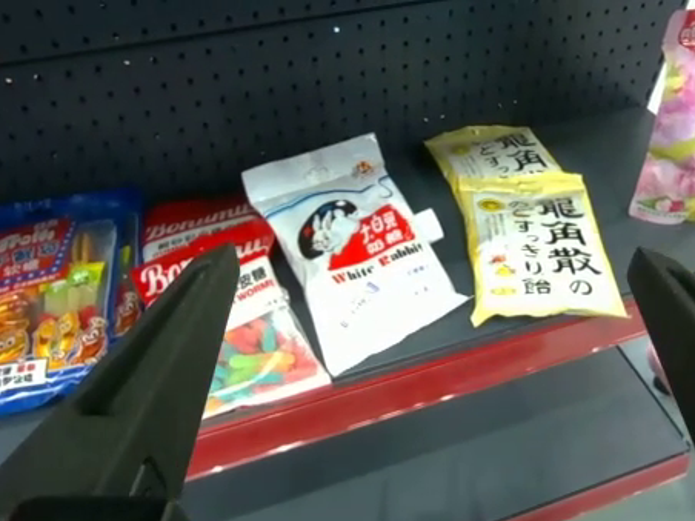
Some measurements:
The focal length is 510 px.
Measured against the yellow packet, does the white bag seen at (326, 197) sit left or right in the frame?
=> Left
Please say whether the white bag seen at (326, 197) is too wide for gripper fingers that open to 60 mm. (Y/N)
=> Y
